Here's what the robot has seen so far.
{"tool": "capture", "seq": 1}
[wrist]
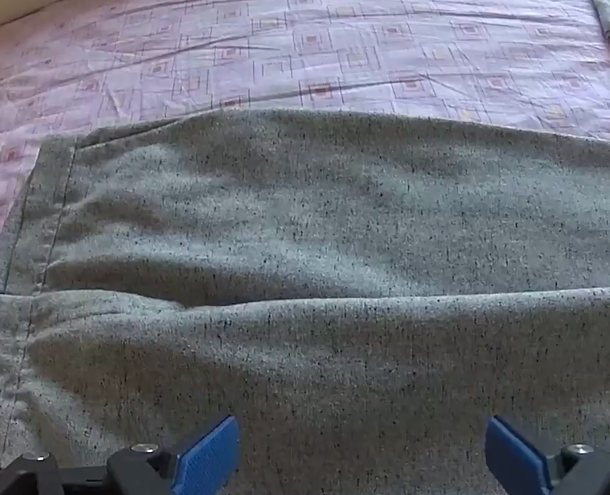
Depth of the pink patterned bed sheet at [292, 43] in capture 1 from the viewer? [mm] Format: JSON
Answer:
{"value_mm": 467}
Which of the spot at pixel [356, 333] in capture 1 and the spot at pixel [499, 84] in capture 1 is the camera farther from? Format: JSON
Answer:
{"value": "spot at pixel [499, 84] in capture 1"}
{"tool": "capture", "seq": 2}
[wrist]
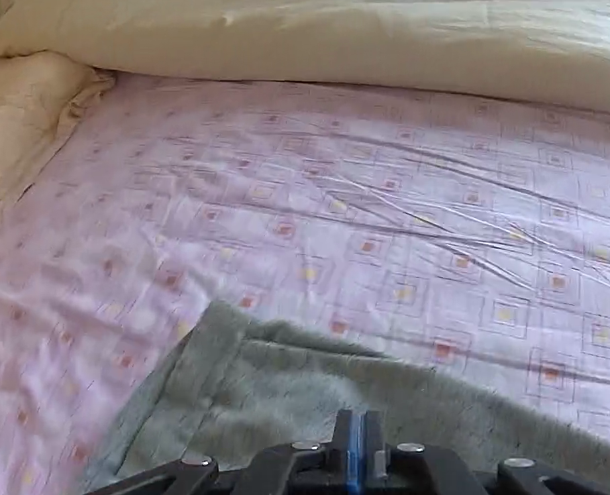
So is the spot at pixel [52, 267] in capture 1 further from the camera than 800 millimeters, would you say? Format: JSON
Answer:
{"value": false}
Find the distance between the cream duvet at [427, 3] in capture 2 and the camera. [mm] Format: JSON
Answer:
{"value_mm": 590}
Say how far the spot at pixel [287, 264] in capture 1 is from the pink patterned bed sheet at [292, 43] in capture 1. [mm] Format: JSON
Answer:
{"value_mm": 254}
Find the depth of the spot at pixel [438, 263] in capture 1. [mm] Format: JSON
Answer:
{"value_mm": 327}
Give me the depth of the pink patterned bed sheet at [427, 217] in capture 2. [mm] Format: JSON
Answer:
{"value_mm": 431}
